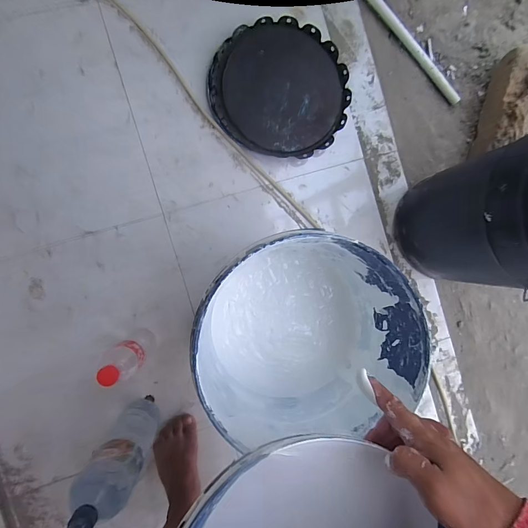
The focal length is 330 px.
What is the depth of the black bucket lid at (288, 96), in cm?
73.9
